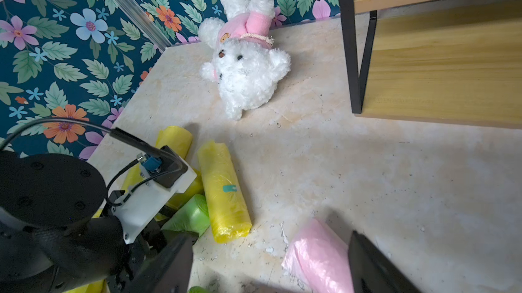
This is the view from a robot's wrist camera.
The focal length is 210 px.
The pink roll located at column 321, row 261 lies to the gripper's right.
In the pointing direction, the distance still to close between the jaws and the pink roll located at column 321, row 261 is 6.8 cm.
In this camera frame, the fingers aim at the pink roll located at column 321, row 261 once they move down.
